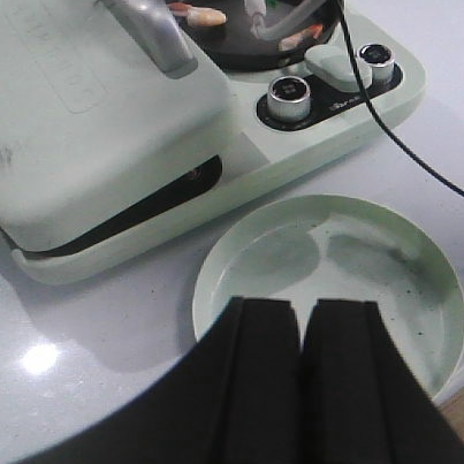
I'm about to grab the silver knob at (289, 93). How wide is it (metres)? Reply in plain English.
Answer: The estimated width of the silver knob at (289, 93) is 0.032 metres.
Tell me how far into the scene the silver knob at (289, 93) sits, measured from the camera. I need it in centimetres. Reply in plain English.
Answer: The depth of the silver knob at (289, 93) is 42.9 centimetres.
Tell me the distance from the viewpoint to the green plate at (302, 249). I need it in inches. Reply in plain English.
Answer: The green plate at (302, 249) sits 16.7 inches from the camera.
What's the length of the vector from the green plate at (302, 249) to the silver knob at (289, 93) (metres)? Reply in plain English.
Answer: The green plate at (302, 249) and the silver knob at (289, 93) sit about 0.118 metres from each other.
